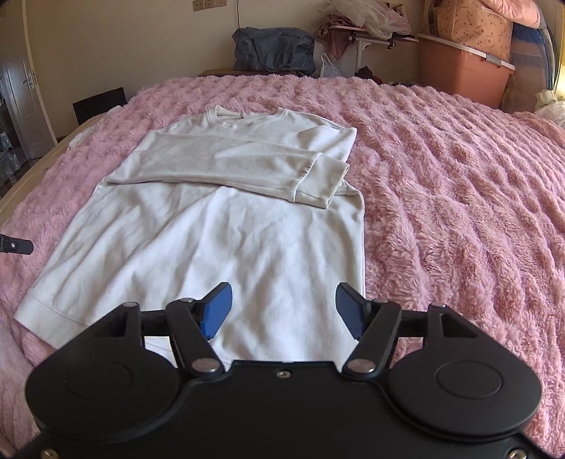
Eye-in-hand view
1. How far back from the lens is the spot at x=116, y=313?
About 7.4 cm.
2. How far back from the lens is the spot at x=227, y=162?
About 41.9 cm.
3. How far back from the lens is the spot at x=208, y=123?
About 56.5 cm.
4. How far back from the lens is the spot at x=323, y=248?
About 31.0 cm.
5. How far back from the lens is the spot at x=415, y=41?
About 109.7 cm.
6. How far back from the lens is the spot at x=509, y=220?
About 32.5 cm.
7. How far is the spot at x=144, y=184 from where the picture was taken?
About 41.6 cm.
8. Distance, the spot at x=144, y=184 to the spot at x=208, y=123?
About 23.4 cm.
